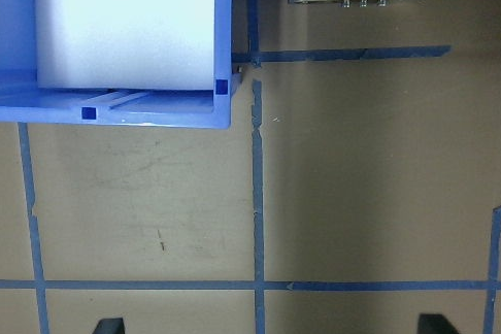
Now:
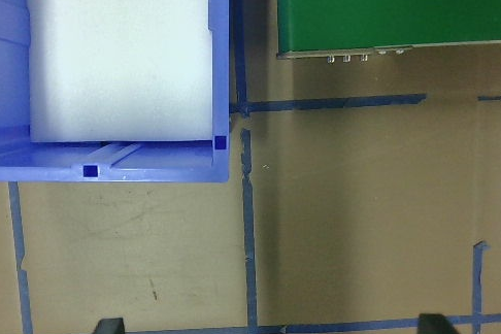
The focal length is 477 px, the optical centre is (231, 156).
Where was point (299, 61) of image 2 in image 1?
[314, 7]
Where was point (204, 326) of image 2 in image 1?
[210, 278]
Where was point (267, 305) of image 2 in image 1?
[274, 261]
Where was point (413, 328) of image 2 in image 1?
[424, 290]
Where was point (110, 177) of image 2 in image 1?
[109, 120]
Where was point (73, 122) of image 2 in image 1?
[80, 67]
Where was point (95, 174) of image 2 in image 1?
[93, 117]
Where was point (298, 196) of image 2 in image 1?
[309, 151]
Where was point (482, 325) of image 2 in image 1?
[498, 291]
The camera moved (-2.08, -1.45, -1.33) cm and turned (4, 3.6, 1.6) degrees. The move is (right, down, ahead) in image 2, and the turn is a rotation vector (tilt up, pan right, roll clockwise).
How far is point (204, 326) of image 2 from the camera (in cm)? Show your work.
Same point in image 1: (210, 278)
Lens distortion: small
With the camera's turn undone = (210, 278) rotated by (-4, -3.6, -1.6) degrees = (183, 316)
Shift in x = 183 - 204 = -21 px
Pixels from centre = 183 - 231 = -48 px
Depth = (focal length × move right - pixels from centre × move ahead) / shift = (477 × (-2.08) - (-48) × (-1.33)) / (-21) = (-992.16 - 63.84) / (-21) = -1056 / (-21) = 50.3 cm
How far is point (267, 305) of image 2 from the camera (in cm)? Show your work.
Same point in image 1: (274, 261)
Lens distortion: small
With the camera's turn undone = (274, 261) rotated by (-4, -3.6, -1.6) degrees = (248, 295)
Shift in x = 248 - 267 = -19 px
Pixels from centre = 248 - 231 = 17 px
Depth = (focal length × move right - pixels from centre × move ahead) / shift = (477 × (-2.08) - 17 × (-1.33)) / (-19) = (-992.16 - (-22.61)) / (-19) = -969.55 / (-19) = 51.0 cm
